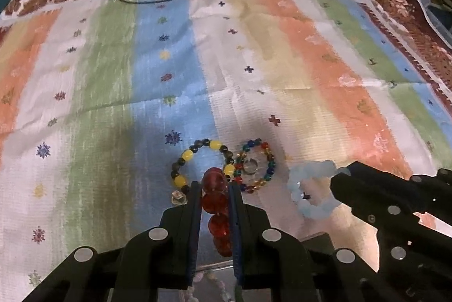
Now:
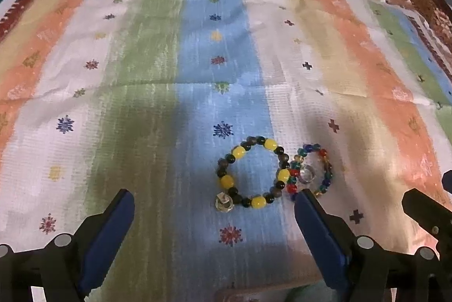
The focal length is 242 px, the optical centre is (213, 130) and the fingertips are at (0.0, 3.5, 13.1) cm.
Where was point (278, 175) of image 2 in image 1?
[224, 170]
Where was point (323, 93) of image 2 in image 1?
[264, 92]
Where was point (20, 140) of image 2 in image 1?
[7, 169]
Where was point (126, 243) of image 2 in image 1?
[102, 242]
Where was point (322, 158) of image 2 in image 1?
[264, 150]
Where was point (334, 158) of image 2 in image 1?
[276, 149]
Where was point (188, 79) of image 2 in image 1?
[141, 98]
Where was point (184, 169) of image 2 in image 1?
[143, 175]
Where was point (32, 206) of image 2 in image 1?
[23, 223]
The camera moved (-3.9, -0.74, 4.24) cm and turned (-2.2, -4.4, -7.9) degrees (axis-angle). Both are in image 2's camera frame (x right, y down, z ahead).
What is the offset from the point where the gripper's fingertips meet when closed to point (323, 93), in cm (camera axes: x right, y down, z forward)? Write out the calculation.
Same point in image 1: (264, 92)
Lens distortion: too large to triangulate
Estimated depth ≈ 30.9 cm
Right of the camera ≈ 15.2 cm
Down from the camera ≈ -5.1 cm
From the fingertips = (right, down, depth) − fingertips = (15.2, -5.1, 30.9) − (0.0, 3.5, 13.1) = (15.2, -8.6, 17.8) cm
Between the fingers? no
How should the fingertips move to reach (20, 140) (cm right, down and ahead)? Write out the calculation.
Same point in image 1: (7, 169)
Lens distortion: too large to triangulate
Estimated depth ≈ 23.0 cm
Right of the camera ≈ -24.1 cm
Down from the camera ≈ 1.2 cm
From the fingertips = (right, down, depth) − fingertips = (-24.1, 1.2, 23.0) − (0.0, 3.5, 13.1) = (-24.1, -2.3, 9.9) cm
Between the fingers? no
